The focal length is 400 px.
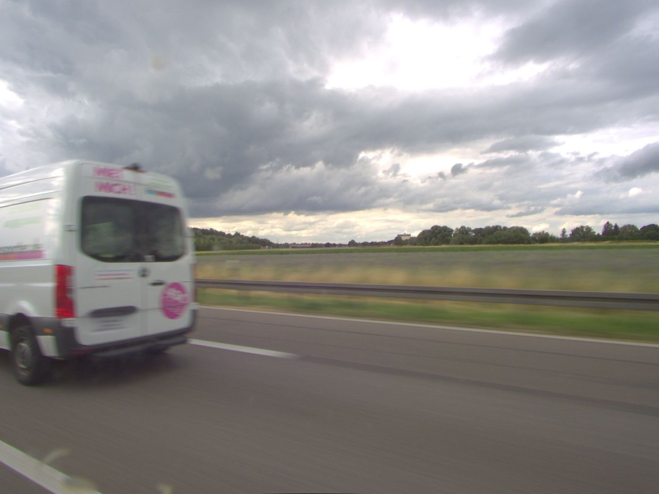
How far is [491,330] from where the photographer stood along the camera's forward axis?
8.33 metres

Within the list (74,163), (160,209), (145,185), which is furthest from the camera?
(160,209)

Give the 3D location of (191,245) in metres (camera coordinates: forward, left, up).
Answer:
(4.53, 1.57, 0.02)

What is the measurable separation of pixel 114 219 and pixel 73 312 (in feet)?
3.60

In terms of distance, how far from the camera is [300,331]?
26.3ft

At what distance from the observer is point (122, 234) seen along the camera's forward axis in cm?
388

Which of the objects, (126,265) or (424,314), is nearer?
(126,265)

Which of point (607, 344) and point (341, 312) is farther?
point (341, 312)

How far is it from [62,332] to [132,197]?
1827 mm

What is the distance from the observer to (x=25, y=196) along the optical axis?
16.2 ft

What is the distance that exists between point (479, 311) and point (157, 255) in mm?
8977

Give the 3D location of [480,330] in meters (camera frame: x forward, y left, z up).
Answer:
(8.23, -3.02, -1.62)

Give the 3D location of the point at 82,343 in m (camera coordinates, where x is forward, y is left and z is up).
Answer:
(4.00, 2.52, -0.95)

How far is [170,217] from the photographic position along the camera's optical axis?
6.09 meters

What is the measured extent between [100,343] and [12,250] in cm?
220

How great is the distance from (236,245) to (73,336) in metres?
2.07

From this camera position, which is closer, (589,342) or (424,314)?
(589,342)

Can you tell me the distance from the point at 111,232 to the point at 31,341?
194 centimetres

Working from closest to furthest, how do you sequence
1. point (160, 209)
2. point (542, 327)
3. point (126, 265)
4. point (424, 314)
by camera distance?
point (126, 265) < point (160, 209) < point (542, 327) < point (424, 314)

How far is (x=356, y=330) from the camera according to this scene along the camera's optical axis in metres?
8.11

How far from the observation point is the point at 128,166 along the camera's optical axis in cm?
405

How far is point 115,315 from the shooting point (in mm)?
3866

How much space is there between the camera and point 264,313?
10589mm
